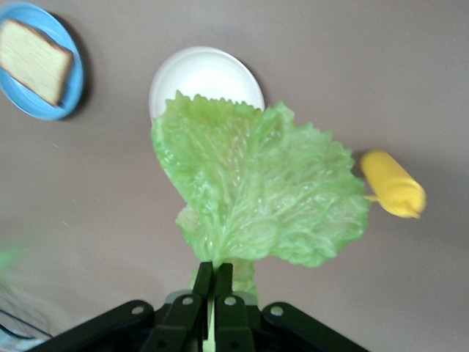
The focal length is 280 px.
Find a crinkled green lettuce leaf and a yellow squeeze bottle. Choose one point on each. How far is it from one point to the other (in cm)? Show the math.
Crinkled green lettuce leaf: at (269, 187), depth ≈ 14.4 cm
Yellow squeeze bottle: at (399, 194), depth ≈ 32.5 cm
Gap across the image ≈ 17.3 cm
Depth gap = 32.5 − 14.4 = 18.1 cm
Distance = √(gap across the image² + depth gap²) = √(17.3² + 18.1²) = 25.0 cm
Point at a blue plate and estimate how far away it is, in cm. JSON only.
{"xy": [26, 12], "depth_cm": 49.3}
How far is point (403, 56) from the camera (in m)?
0.405
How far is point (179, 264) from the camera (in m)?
0.633
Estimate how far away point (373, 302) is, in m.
0.550
